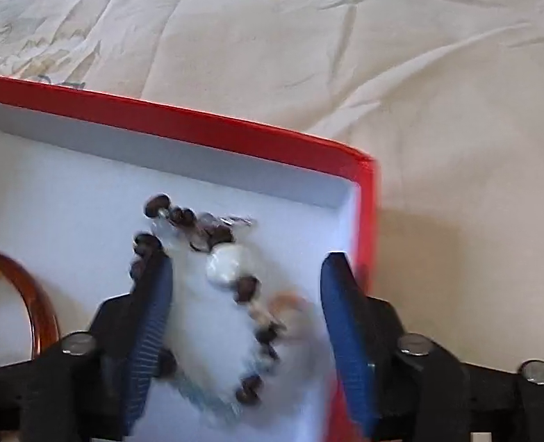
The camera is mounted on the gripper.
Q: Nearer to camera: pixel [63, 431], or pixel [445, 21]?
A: pixel [63, 431]
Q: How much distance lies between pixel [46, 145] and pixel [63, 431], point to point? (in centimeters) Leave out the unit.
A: 14.6
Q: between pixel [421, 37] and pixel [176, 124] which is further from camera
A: pixel [421, 37]
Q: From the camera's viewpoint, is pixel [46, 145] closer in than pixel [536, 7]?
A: yes
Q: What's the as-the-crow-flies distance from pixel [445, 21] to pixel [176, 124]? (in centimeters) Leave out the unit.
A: 19.7
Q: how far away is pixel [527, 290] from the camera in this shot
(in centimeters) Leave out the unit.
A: 14.7
